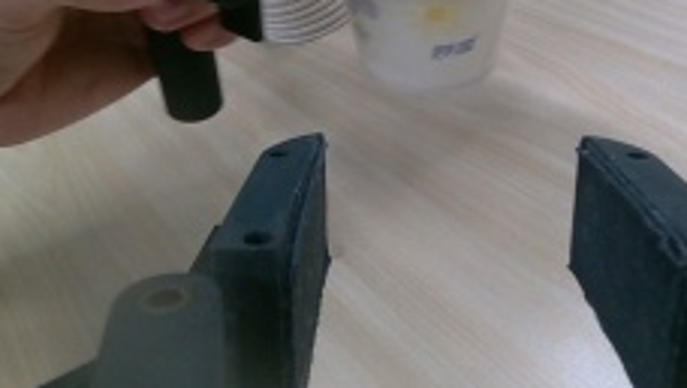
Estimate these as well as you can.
1. I'm trying to figure out if the surface at (468,377) or the surface at (438,169) is closer to the camera. Which?
A. the surface at (438,169)
B. the surface at (468,377)
B.
2. What depth does the camera see the surface at (414,22) at?
A. 77 centimetres
B. 154 centimetres
C. 20 centimetres
D. 39 centimetres
C.
3. Depth of the surface at (429,296) from the viewer?
A. 23 centimetres
B. 9 centimetres
C. 14 centimetres
D. 6 centimetres
A.
